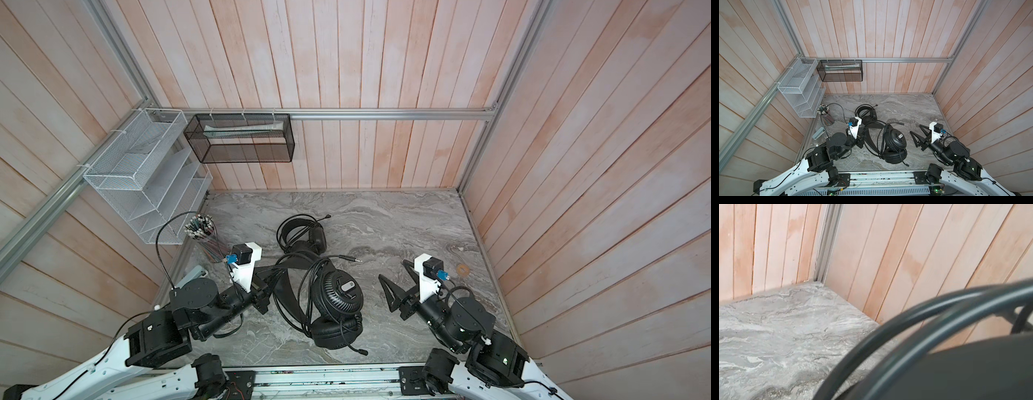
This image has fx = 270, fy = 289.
Question: which one closer to camera, the surface at (881, 335) or the surface at (818, 257)?
Answer: The surface at (881, 335)

Question: depth check: the surface at (794, 398) beyond the surface at (740, 308)? (Y/N)
Answer: N

Question: Please determine whether the surface at (956, 234) is closer to the camera than the surface at (814, 269). (Y/N)
Answer: Y

Question: How far does the camera sit from the surface at (804, 358)? No need to be exact.
Answer: 62 centimetres

